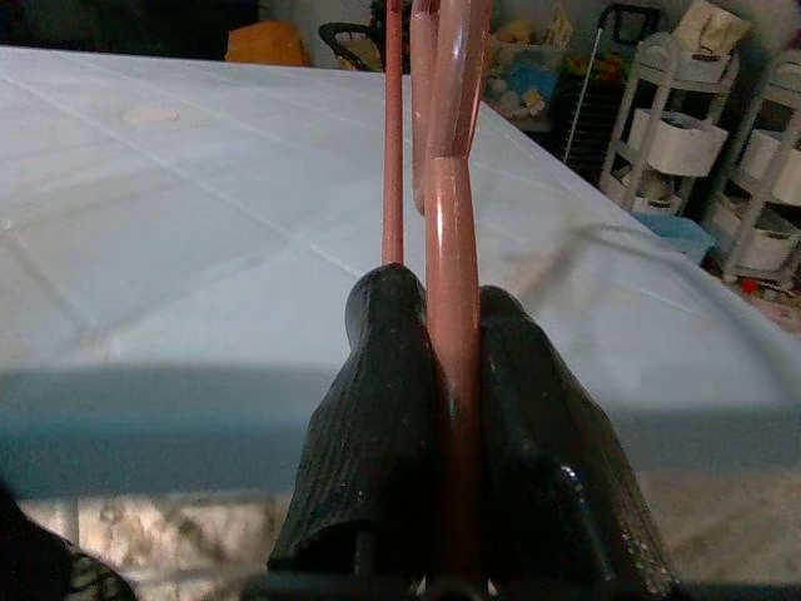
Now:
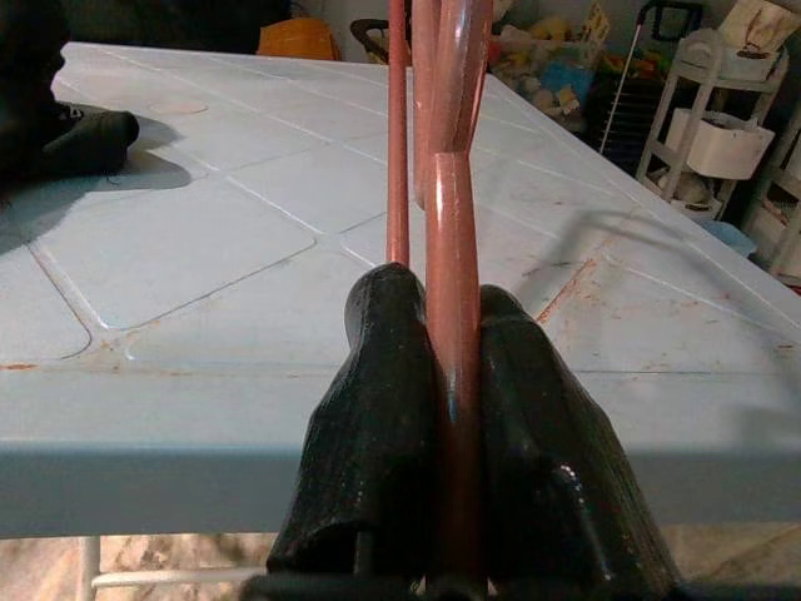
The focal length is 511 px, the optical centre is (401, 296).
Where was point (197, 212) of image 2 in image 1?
[172, 216]
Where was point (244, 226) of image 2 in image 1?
[218, 228]
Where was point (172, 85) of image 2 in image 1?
[141, 93]
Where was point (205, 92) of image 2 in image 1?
[175, 99]
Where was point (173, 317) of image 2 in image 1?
[155, 311]
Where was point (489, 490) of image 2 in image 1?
on the gripper
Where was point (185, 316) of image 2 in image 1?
[167, 310]
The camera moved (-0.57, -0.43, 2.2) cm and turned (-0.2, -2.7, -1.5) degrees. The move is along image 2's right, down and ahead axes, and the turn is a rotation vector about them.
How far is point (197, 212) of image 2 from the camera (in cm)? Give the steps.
Match in image 1: (172, 216)
Lens distortion: small
With the camera's turn undone = (172, 216) rotated by (0.2, 2.7, 1.5) degrees = (202, 210)
Disparity in x = 202 - 197 = 5 px, too small to triangulate
Depth: about 25.9 cm
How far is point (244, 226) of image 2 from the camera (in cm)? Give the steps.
Match in image 1: (218, 228)
Lens distortion: small
With the camera's turn undone = (218, 228) rotated by (0.2, 2.7, 1.5) degrees = (246, 223)
Disparity in y = 223 - 226 = -3 px, too small to triangulate
Depth: about 24.9 cm
